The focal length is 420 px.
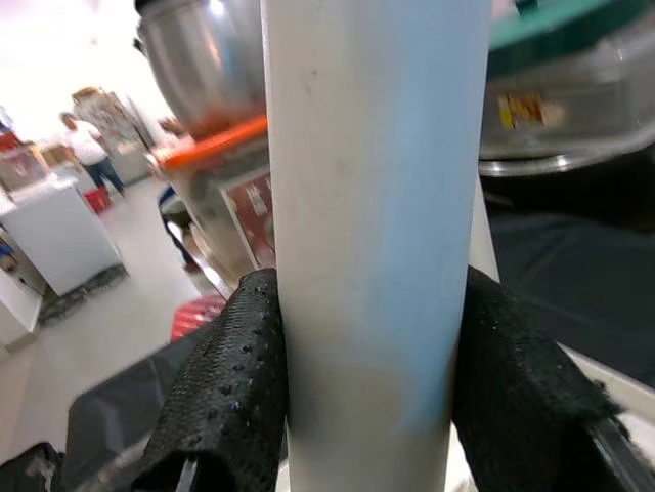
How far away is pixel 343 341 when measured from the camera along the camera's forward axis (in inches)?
2.70

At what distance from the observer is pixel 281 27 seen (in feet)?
0.208

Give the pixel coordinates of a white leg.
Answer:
[375,205]

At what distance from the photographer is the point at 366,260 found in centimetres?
6.5

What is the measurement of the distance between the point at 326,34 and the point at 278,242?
0.035 metres

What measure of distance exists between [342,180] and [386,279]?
17 millimetres

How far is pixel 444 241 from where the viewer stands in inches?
2.65

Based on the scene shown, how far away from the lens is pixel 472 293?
0.078 metres

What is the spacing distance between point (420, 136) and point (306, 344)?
39 mm

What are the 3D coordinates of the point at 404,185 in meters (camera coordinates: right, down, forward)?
(0.011, -0.009, 0.063)

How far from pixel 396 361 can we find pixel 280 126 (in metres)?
0.043

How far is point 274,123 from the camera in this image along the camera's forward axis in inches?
2.75

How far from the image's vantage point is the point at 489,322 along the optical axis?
0.070 metres

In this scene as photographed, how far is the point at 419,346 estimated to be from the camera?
6.9 cm

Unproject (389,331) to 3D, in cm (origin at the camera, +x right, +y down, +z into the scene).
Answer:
(0.9, 1.4, 6.7)
